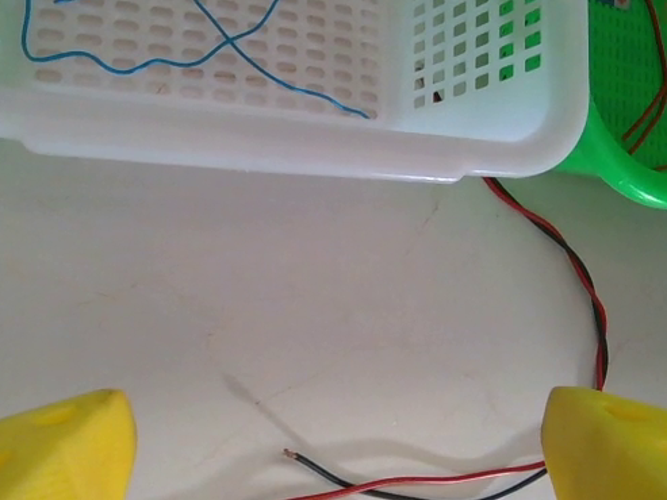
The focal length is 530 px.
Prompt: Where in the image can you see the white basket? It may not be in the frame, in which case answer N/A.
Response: x=234, y=145

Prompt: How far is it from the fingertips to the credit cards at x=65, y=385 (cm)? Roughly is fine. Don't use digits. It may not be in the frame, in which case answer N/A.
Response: N/A

